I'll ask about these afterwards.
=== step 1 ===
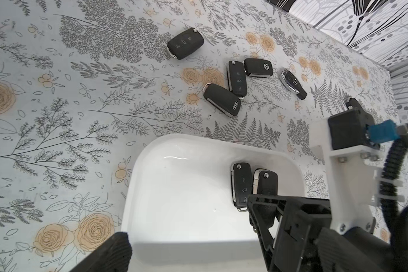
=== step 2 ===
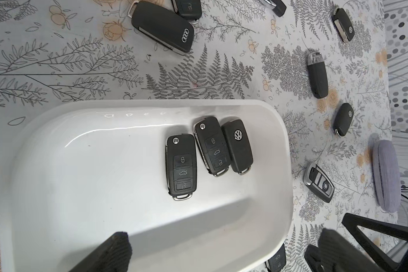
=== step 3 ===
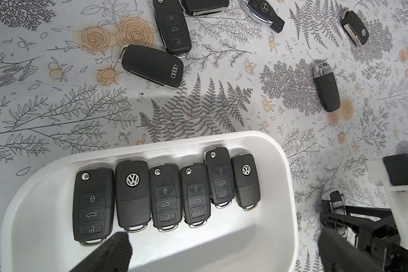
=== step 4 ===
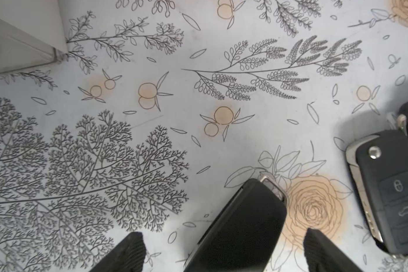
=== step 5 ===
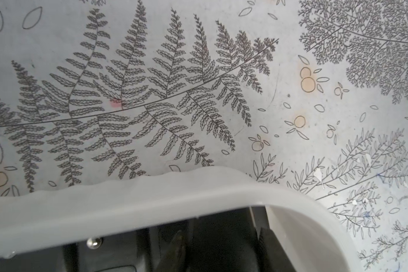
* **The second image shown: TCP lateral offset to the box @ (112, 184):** Left by 4 inches.
